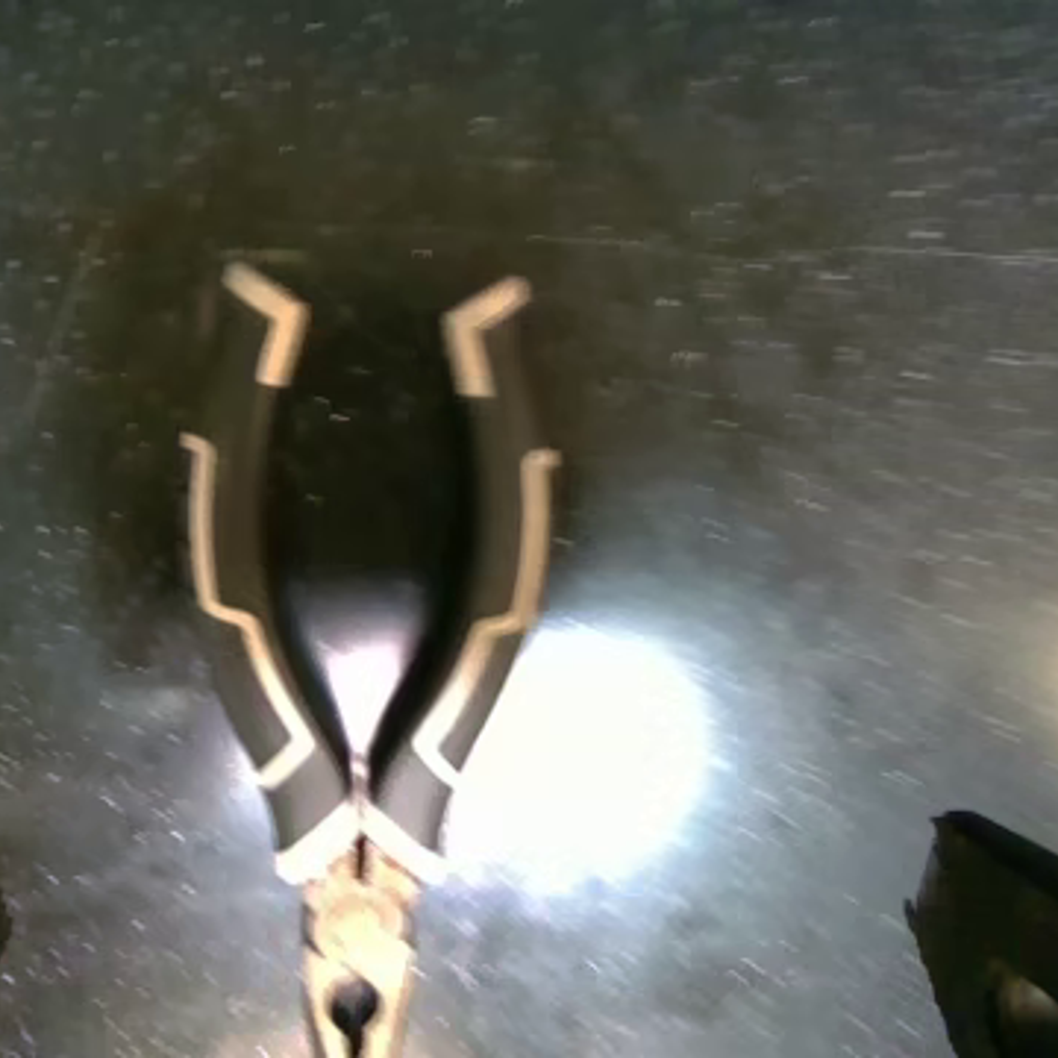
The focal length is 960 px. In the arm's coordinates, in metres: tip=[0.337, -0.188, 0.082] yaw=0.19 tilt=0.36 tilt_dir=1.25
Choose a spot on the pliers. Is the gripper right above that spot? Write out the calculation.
Pliers: at (354, 812)
Where the gripper would land: (394, 692)
Offset right in the image ~ -0.007 m
Offset up in the image ~ -0.018 m
Image right, in the arm's axes = (cos(yaw), sin(yaw)) = (cos(0.19), sin(0.19)) = (0.982, 0.189)
Image up, in the arm's axes = (-sin(yaw), cos(yaw)) = (-0.189, 0.982)
Move = offset right * image right + offset up * image up = -0.007 * (0.982, 0.189) + (-0.018) * (-0.189, 0.982) = (-0.003, -0.019) m
Target = tip + move = (0.337, -0.188) + (-0.003, -0.019) = (0.334, -0.207) m
Length of the move = sqrt((-0.003)**2 + (-0.019)**2) = 0.019 m
Lined up (within 0.02 m)? 0.019 < 0.02, so yes
